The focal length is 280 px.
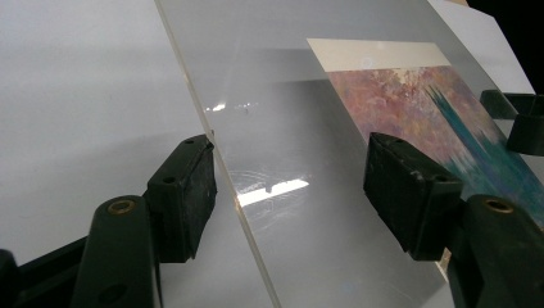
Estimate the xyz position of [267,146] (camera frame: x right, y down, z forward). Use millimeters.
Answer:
(-2, -4, 143)

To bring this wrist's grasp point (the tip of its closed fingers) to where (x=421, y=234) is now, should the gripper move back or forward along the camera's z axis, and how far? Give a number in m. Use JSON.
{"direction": "back", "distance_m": 0.037}

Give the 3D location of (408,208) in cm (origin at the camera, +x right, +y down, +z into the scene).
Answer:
(3.8, 1.5, 7.8)

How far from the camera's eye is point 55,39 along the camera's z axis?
11.0 centimetres

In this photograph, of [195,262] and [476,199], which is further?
[195,262]

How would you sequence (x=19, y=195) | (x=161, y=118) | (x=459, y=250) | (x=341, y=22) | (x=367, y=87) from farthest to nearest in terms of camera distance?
(x=341, y=22) > (x=367, y=87) > (x=161, y=118) > (x=19, y=195) > (x=459, y=250)

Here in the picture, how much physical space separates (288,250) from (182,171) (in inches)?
3.00

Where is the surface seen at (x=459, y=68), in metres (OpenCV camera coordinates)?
(0.193, -0.088, 0.284)

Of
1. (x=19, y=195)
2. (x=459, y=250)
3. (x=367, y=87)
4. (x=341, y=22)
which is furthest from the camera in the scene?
(x=341, y=22)

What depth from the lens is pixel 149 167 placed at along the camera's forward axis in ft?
0.369

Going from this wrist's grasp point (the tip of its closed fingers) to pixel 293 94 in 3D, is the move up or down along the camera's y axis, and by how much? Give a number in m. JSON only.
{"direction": "up", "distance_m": 0.037}

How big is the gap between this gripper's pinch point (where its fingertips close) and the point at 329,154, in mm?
55

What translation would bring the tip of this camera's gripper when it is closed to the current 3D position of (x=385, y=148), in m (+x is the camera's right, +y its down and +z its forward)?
(0.027, -0.004, -0.021)

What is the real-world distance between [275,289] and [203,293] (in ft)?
0.105

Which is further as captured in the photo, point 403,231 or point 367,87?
point 367,87

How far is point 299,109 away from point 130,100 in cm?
8.8

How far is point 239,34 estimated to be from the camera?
157 millimetres

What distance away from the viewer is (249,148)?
138 mm

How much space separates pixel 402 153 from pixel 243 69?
9.7 centimetres

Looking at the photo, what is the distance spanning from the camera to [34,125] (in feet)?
0.322

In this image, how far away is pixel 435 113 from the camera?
0.162 m

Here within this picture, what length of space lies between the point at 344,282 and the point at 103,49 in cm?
15.6

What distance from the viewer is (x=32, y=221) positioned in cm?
9.0

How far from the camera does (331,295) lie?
13.4cm

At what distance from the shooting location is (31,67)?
0.103 meters

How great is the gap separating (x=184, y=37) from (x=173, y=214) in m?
0.103
